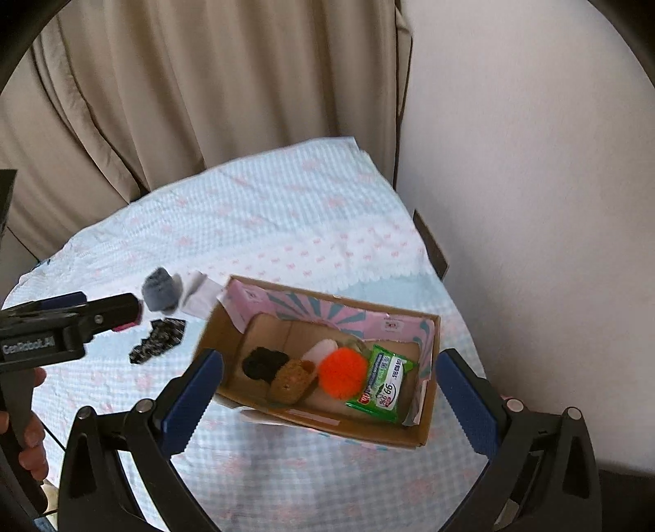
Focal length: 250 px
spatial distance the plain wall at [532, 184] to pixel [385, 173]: 63.8 cm
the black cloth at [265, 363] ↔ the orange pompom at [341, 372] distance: 12.3 cm
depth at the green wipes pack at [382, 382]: 31.0 cm
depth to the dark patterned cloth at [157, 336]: 39.7 cm
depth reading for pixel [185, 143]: 72.5 cm
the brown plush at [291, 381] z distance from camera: 31.7 cm
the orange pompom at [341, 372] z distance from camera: 31.6 cm
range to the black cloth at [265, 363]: 36.2 cm
